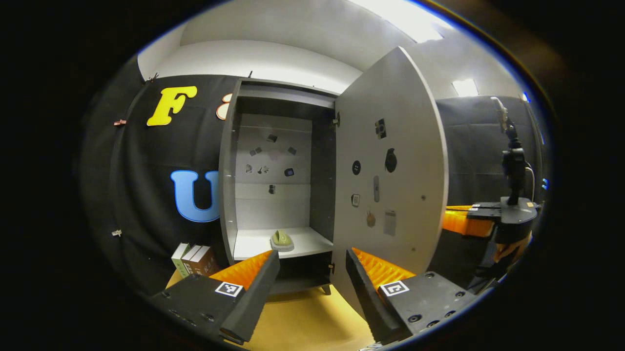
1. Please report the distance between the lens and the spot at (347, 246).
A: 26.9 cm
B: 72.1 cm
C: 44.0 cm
C: 44.0 cm
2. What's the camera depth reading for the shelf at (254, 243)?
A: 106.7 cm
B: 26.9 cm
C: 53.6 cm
C: 53.6 cm
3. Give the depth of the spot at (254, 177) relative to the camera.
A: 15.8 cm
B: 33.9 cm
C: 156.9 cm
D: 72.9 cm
D: 72.9 cm
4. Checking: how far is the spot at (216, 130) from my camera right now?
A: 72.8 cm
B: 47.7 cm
A: 72.8 cm
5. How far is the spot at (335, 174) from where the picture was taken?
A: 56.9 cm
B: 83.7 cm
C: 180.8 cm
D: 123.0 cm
A: 56.9 cm
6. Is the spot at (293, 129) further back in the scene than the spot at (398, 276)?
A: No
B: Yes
B: Yes
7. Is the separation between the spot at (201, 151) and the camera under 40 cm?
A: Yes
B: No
B: No
